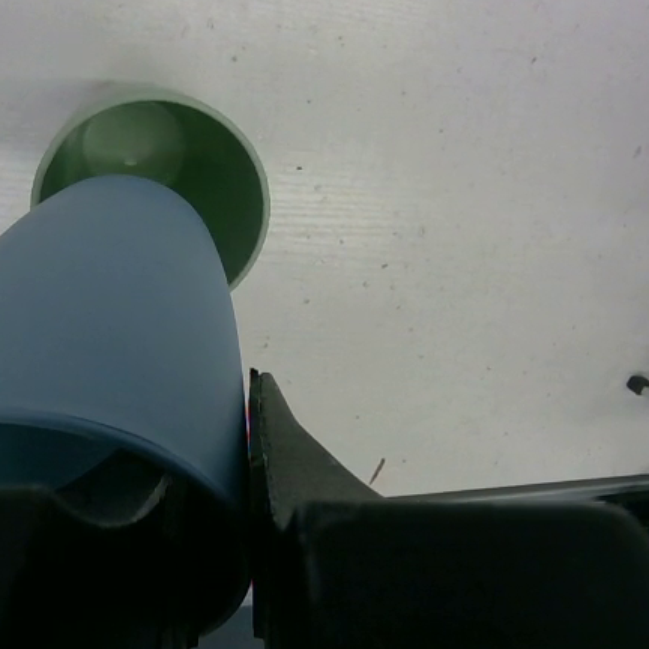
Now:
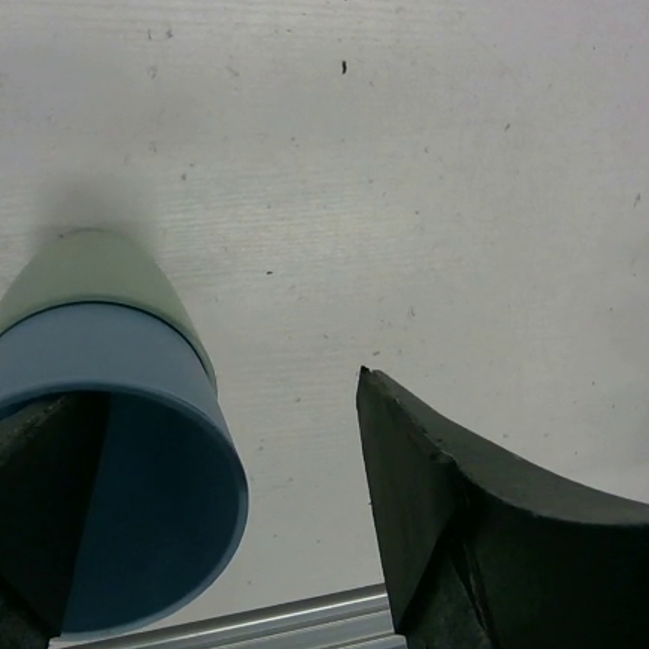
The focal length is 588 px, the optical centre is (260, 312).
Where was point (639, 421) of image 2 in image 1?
[607, 371]
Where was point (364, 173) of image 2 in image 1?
[399, 83]
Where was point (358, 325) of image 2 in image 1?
[372, 234]
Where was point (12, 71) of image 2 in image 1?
out of view
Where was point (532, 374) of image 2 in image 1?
[521, 310]
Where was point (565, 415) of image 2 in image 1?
[544, 355]
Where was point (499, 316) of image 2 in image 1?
[500, 246]
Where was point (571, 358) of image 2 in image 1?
[558, 299]
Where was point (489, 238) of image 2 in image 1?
[501, 167]
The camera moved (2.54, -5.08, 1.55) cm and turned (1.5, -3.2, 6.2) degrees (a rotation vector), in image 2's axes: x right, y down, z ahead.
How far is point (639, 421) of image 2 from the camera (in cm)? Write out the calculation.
Same point in image 1: (607, 371)
Lens distortion: small
Without the rotation = (607, 371) rotated by (-1.5, 3.2, -6.2) degrees = (659, 348)
Disparity in y = 348 - 421 = -73 px
Pixels from centre = 348 - 312 = 36 px
Depth = (focal length * move down - pixels from centre * move ahead) / disparity = (588 * (-5.08) - 36 * 1.55) / (-73) = (-2987.04 - 55.8) / (-73) = -3042.84 / (-73) = 41.7 cm
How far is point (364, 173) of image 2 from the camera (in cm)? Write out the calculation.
Same point in image 1: (399, 83)
Lens distortion: small
Without the rotation = (399, 83) rotated by (-1.5, 3.2, -6.2) degrees = (408, 82)
Disparity in y = 82 - 173 = -91 px
Pixels from centre = 82 - 312 = -230 px
Depth = (focal length * move down - pixels from centre * move ahead) / disparity = (588 * (-5.08) - (-230) * 1.55) / (-91) = (-2987.04 - (-356.5)) / (-91) = -2630.54 / (-91) = 28.9 cm
